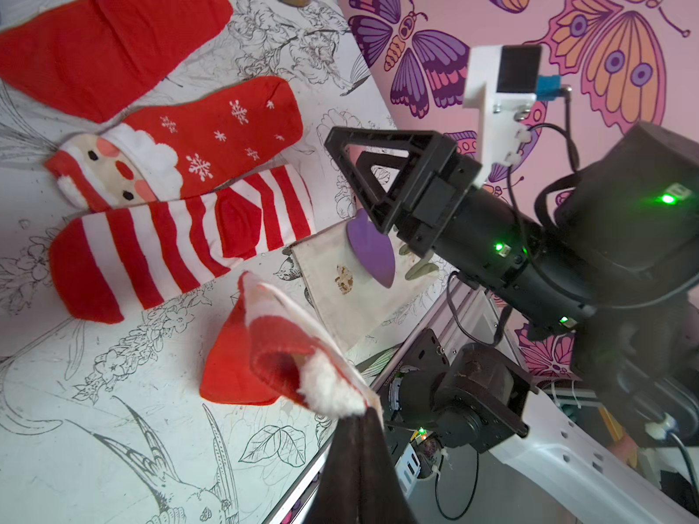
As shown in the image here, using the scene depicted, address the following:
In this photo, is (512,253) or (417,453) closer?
(512,253)

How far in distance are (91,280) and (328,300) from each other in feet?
0.685

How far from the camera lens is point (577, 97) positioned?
382 millimetres

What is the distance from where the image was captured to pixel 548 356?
22.52 inches

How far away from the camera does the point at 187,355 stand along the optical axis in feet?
0.841

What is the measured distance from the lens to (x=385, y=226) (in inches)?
7.37

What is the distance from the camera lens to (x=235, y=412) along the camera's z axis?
0.269 meters

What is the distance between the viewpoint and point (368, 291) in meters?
0.389

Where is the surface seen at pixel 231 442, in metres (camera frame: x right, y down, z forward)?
(-0.102, 0.148, 0.262)

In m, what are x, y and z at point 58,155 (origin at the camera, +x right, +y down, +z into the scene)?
(-0.217, -0.074, 0.225)

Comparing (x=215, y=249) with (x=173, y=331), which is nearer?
(x=173, y=331)

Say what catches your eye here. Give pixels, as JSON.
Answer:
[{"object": "plain red sock", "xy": [237, 367]}]

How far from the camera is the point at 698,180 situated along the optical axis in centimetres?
12.4

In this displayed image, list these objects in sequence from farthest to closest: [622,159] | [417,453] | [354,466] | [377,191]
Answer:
1. [417,453]
2. [377,191]
3. [622,159]
4. [354,466]

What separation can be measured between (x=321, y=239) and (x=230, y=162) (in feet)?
0.409

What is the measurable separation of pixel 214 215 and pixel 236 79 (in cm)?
16.7

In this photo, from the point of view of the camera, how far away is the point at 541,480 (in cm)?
27.5

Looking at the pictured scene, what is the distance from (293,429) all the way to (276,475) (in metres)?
0.037
